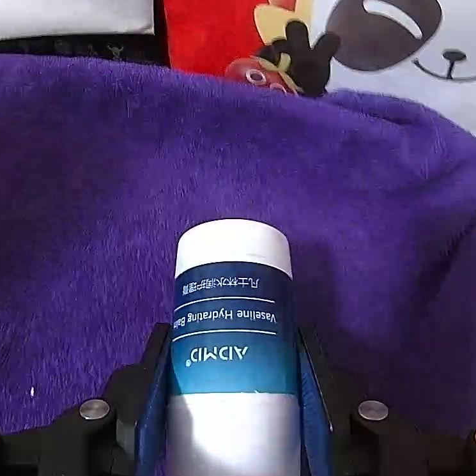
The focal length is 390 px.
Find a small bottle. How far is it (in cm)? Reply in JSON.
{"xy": [234, 376], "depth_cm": 8.7}
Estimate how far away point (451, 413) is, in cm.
9.7
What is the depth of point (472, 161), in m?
0.122
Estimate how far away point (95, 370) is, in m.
0.121
